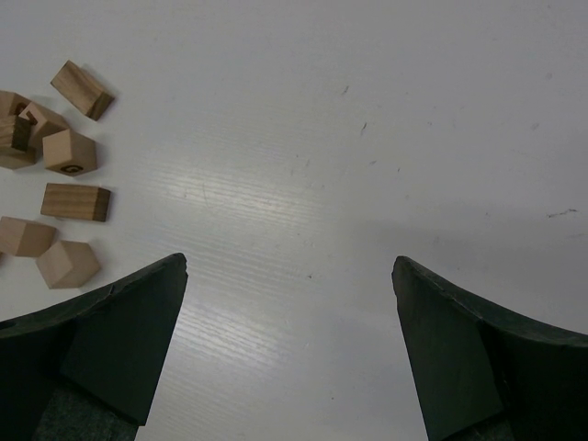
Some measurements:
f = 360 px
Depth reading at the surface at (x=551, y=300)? It's about 23 cm away.
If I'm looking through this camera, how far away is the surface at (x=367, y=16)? Roughly 30 cm from the viewpoint.
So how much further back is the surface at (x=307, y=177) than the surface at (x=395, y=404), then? by 4 cm
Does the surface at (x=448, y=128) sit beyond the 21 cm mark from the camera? Yes
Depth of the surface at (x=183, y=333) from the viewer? It's roughly 29 cm from the lens.
